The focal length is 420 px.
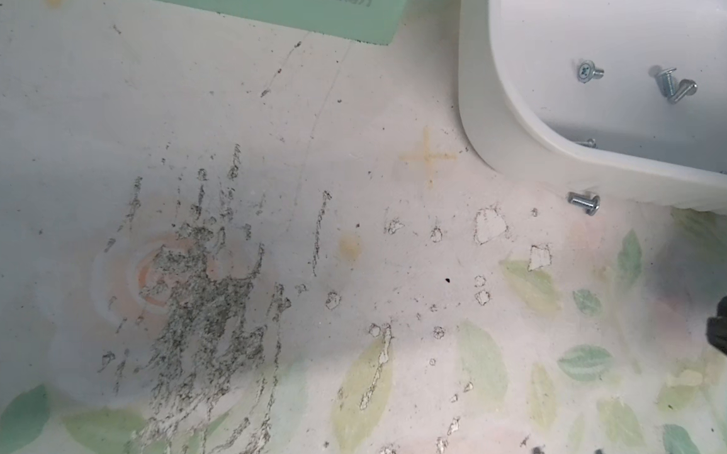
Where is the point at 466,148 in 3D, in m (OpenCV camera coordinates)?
(0.060, -0.041, 0.237)

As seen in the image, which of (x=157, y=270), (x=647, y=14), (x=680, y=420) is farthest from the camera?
(x=647, y=14)

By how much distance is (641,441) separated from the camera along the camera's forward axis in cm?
22.6

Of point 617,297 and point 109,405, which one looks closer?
point 109,405

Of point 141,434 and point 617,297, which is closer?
point 141,434

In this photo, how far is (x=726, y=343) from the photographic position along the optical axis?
18.0 centimetres

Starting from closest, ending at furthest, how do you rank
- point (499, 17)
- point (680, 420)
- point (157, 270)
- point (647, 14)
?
point (499, 17) → point (157, 270) → point (680, 420) → point (647, 14)

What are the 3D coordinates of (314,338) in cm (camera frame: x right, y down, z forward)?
(-2.2, 5.2, 20.8)

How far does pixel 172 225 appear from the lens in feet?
0.677

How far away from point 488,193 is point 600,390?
12.6 cm

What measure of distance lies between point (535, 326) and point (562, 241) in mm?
50

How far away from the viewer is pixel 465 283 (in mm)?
224

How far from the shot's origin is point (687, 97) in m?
0.268

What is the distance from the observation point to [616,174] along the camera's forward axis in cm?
18.9

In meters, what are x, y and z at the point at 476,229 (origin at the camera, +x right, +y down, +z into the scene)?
(0.064, 0.002, 0.230)

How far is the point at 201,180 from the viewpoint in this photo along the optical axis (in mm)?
212

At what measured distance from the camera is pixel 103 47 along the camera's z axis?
21.5cm

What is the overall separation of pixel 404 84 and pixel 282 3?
2.72 inches

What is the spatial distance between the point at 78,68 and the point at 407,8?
6.36 inches

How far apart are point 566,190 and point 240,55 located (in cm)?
19.0

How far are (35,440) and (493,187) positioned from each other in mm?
236

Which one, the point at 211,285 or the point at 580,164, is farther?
the point at 211,285

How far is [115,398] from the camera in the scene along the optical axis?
19.1 cm
